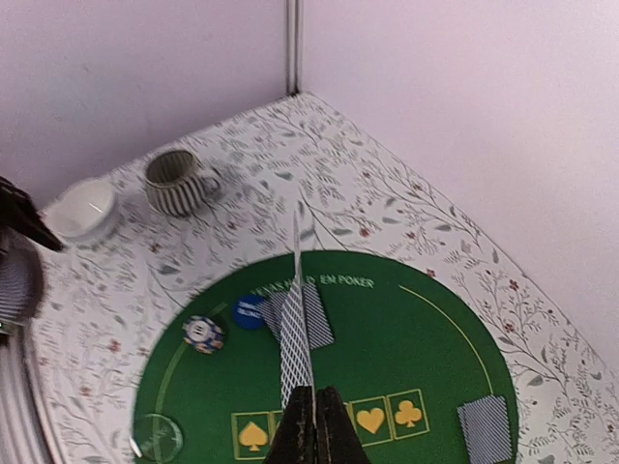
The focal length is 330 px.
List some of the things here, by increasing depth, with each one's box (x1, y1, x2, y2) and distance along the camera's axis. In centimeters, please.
clear round disc: [130, 414, 183, 463], 30.3 cm
poker chip: [183, 315, 224, 354], 37.0 cm
green poker mat: [133, 251, 518, 464], 38.4 cm
blue round token: [234, 294, 266, 330], 40.4 cm
striped mug: [145, 150, 221, 217], 44.4 cm
white bowl: [45, 179, 119, 244], 46.2 cm

